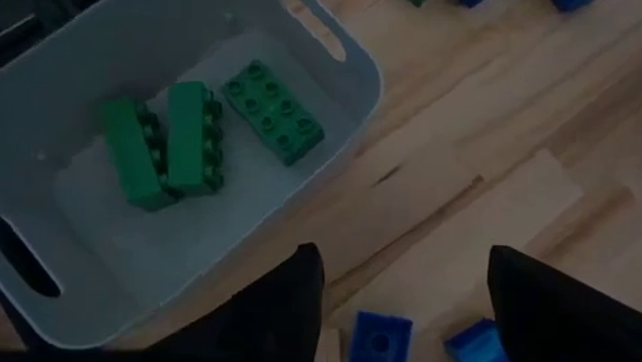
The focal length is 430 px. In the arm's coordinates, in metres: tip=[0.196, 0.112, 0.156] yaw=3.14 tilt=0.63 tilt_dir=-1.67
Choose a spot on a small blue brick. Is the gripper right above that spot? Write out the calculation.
Small blue brick: pixel (379, 346)
Going straight down, the gripper lands at: (370, 296)
Offset right in the picture ≈ 0.004 m
Offset up in the picture ≈ -0.029 m
Picture right, in the arm's axes = (cos(yaw), sin(yaw)) = (cos(3.14), sin(3.14)) = (-1.000, 0.002)
Picture up, in the arm's axes = (-sin(yaw), cos(yaw)) = (-0.002, -1.000)
Move = offset right * picture right + offset up * picture up = 0.004 * (-1.000, 0.002) + (-0.029) * (-0.002, -1.000) = (-0.004, 0.029) m
Target = tip + move = (0.196, 0.112) + (-0.004, 0.029) = (0.192, 0.141) m
Length of the move = sqrt((-0.004)^2 + 0.029^2) = 0.029 m
Lined up (within 0.02 m)? 0.029 >= 0.02, so no
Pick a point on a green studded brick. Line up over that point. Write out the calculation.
Green studded brick: pixel (286, 126)
Going straight down, the gripper lands at: (370, 296)
Offset right in the picture ≈ -0.054 m
Offset up in the picture ≈ 0.101 m
Picture right, in the arm's axes = (cos(yaw), sin(yaw)) = (cos(3.14), sin(3.14)) = (-1.000, 0.002)
Picture up, in the arm's axes = (-sin(yaw), cos(yaw)) = (-0.002, -1.000)
Move = offset right * picture right + offset up * picture up = -0.054 * (-1.000, 0.002) + 0.101 * (-0.002, -1.000) = (0.054, -0.101) m
Target = tip + move = (0.196, 0.112) + (0.054, -0.101) = (0.250, 0.011) m
Length of the move = sqrt(0.054^2 + (-0.101)^2) = 0.115 m
Lined up already (within 0.02 m)? 0.115 >= 0.02, so no
